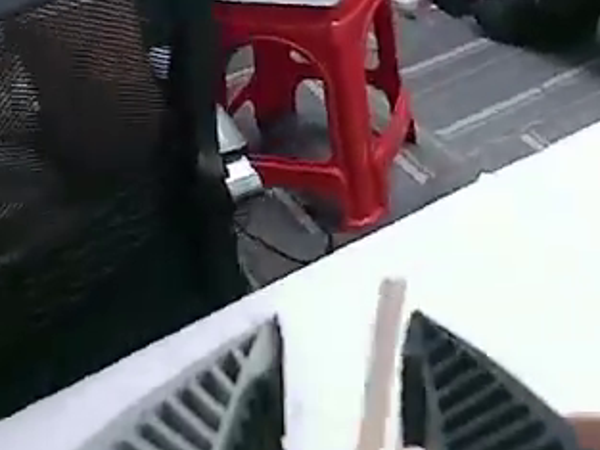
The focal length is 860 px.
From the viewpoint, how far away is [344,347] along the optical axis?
44.8 centimetres

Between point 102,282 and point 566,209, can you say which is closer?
point 566,209

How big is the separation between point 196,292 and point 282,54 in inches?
38.14

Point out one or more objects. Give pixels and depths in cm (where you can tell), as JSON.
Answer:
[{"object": "black mesh chair", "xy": [10, 136]}, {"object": "red stool", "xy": [349, 77], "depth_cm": 140.1}]

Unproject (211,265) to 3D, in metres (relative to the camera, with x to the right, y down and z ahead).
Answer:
(-0.077, 0.035, 0.764)

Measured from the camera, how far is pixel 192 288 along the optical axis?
76.7 centimetres

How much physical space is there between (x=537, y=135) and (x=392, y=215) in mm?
368

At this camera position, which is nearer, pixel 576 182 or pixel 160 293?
pixel 576 182

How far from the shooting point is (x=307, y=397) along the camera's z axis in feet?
1.406

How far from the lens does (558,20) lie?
1876 mm

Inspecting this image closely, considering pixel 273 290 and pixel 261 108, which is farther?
pixel 261 108

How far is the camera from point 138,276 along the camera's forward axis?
2.360 feet

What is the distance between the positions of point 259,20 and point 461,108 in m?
0.583

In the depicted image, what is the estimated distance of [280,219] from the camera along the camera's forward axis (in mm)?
1599

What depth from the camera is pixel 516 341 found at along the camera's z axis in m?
0.435

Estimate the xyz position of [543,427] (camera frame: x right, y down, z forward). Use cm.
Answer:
(2.9, 2.4, 10.2)

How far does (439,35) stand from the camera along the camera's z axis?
2020 mm

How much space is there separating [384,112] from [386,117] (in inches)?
0.80
